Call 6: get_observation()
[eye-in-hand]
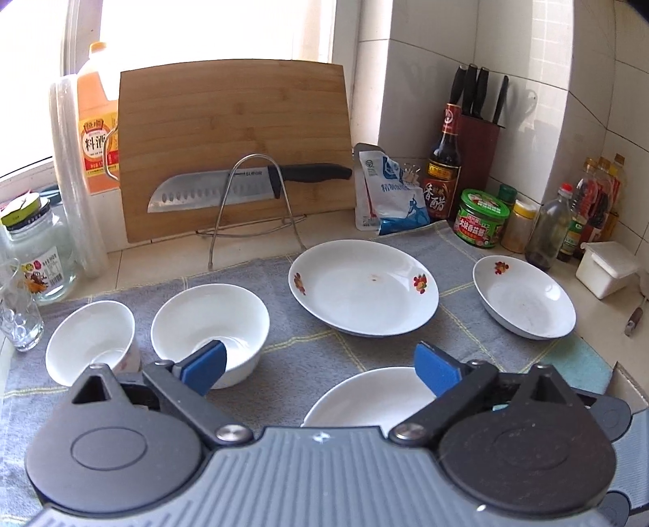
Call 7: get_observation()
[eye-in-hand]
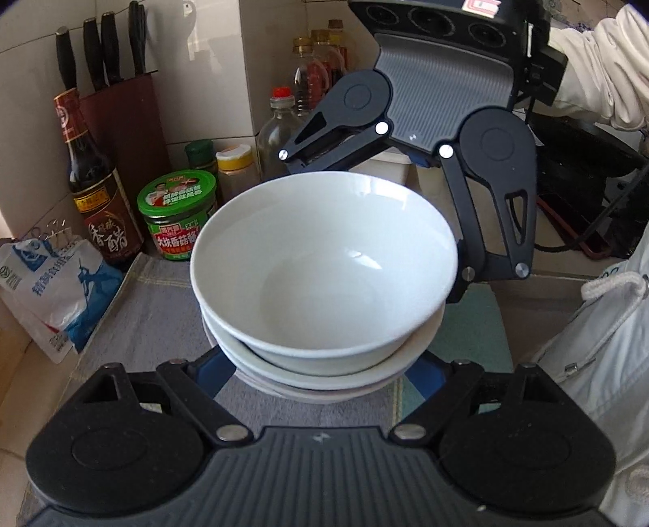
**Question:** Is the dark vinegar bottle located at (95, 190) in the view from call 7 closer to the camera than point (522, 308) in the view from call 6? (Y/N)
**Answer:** Y

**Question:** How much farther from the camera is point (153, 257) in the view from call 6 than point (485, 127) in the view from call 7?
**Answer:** 305 mm

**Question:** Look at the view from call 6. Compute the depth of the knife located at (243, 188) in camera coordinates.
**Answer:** 403 mm

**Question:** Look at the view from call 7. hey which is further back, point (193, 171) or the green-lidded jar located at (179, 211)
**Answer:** Point (193, 171)

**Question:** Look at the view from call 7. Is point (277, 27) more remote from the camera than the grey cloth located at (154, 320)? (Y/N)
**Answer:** Y

